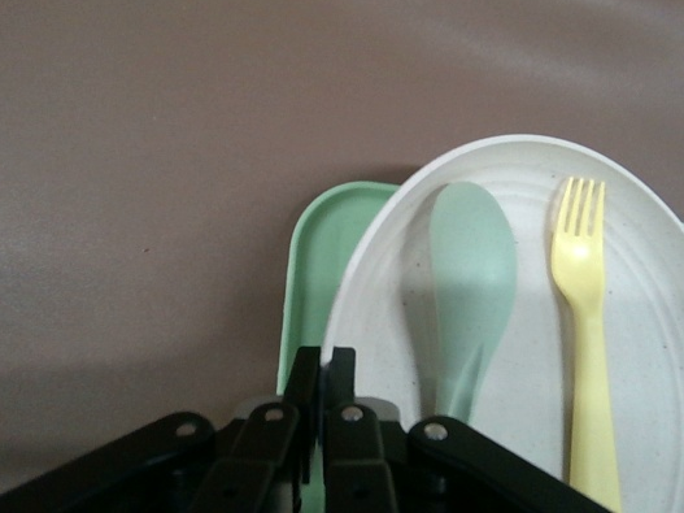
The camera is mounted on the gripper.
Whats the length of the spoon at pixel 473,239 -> about 2.8 in
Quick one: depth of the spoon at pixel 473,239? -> about 7.0 in
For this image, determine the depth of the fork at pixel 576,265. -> about 7.6 in
